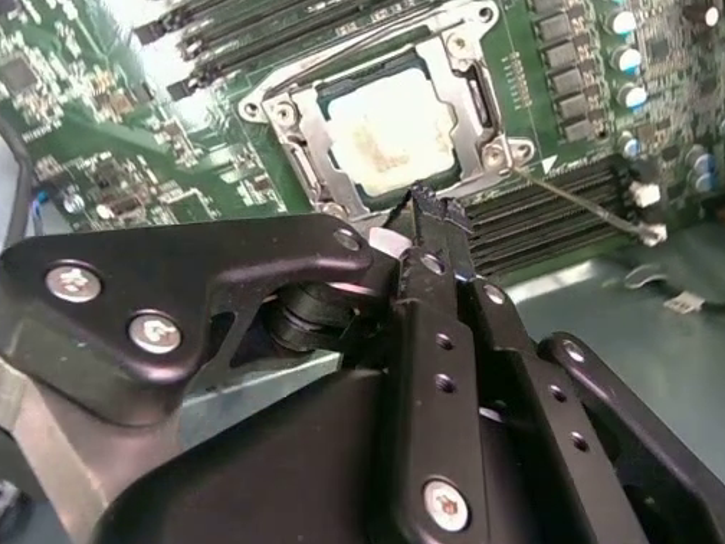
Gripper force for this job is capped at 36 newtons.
**Question:** What is the depth value of pixel (x=110, y=348)?
**Answer:** About 0.066 m.

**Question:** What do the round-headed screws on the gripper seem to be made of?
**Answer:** They seem to be made of shiny metal.

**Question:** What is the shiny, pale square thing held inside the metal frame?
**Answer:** It looks like a computer processor sitting in its socket.

**Question:** If I'm looking through this camera, how far away is pixel (x=292, y=415)?
**Answer:** About 0.074 m.

**Question:** please estimate depth for pixel (x=84, y=472)
**Answer:** About 0.065 m.

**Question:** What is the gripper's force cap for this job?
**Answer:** The gripper force is capped at 36 newtons.

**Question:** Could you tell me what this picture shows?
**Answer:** A black robotic gripper reaches toward a green circuit board with a processor in its socket, memory slots and many small electronic parts.

**Question:** Pick the farther one: the cpu at (x=387, y=133) or pixel (x=692, y=448).
**Answer:** The cpu at (x=387, y=133).

